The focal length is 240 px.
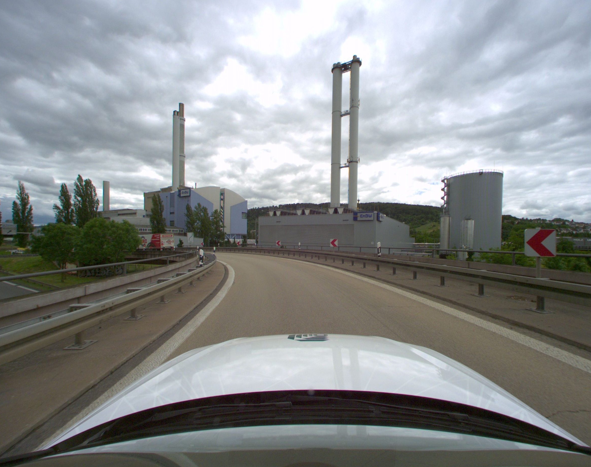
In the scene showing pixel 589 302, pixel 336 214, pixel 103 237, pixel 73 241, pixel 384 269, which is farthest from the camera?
pixel 336 214

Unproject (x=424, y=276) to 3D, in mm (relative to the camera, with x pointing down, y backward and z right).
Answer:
(1532, -8571, 4658)

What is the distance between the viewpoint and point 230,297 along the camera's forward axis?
7.07 m

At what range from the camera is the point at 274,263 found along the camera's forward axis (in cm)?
1809

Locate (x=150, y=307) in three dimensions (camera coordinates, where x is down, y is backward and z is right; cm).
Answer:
(170, -577, -335)

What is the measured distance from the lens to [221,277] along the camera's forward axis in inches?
455

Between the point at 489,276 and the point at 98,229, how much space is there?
41.9 m

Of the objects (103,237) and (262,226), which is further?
(262,226)

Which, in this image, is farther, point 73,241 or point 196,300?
point 73,241

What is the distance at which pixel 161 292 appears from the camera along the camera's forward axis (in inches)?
217

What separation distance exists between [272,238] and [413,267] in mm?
66832

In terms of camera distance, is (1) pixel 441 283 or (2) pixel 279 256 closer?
(1) pixel 441 283

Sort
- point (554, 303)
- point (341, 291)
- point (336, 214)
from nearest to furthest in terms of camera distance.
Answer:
point (554, 303) < point (341, 291) < point (336, 214)

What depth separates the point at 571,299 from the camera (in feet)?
11.7

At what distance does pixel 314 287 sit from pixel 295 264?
27.1 feet

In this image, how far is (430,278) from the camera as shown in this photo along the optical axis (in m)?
7.51

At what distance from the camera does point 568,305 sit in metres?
4.46

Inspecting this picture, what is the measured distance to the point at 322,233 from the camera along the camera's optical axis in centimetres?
6503

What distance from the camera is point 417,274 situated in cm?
903

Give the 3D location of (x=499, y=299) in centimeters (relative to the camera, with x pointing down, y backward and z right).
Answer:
(141, -509, 443)

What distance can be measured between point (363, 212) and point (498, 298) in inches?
2177

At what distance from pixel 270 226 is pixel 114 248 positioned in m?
43.7

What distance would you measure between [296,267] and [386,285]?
7.59 meters
